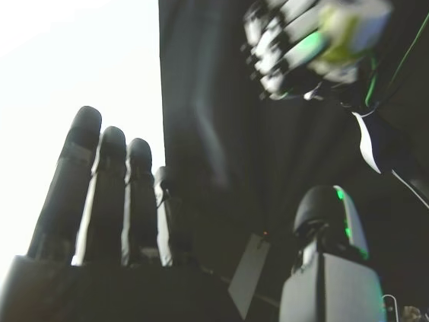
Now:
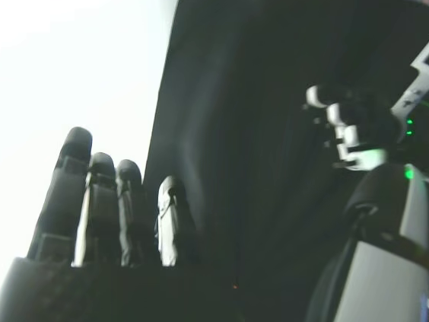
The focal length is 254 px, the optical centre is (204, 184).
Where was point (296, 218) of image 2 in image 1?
[316, 157]
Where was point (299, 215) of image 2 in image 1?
[319, 154]
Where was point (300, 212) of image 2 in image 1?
[320, 151]
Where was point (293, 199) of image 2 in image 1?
[311, 138]
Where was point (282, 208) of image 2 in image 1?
[301, 148]
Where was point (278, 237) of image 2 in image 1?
[300, 179]
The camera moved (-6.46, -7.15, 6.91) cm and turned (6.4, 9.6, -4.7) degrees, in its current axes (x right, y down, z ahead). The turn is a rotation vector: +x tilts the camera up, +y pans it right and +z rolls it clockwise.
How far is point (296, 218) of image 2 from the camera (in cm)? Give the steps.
Same point in image 1: (316, 157)
Lens distortion: small
Without the rotation = (316, 157) rotated by (-6.4, -9.6, 4.7) degrees = (269, 193)
Parallax in x = 269 − 296 = -27 px
Pixels from centre = 269 − 204 = 65 px
Depth = (focal length × move right − pixels from centre × move ahead) ÷ parallax = (254 × (-6.46) − 65 × 6.91) ÷ (-27) = (-1640.84 − 449.15) ÷ (-27) = -2089.99 ÷ (-27) = 77.4 cm
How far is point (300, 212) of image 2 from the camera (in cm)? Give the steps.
Same point in image 1: (320, 151)
Lens distortion: small
Without the rotation = (320, 151) rotated by (-6.4, -9.6, 4.7) degrees = (272, 188)
Parallax in x = 272 − 300 = -28 px
Pixels from centre = 272 − 204 = 68 px
Depth = (focal length × move right − pixels from centre × move ahead) ÷ parallax = (254 × (-6.46) − 68 × 6.91) ÷ (-28) = (-1640.84 − 469.88) ÷ (-28) = -2110.72 ÷ (-28) = 75.4 cm
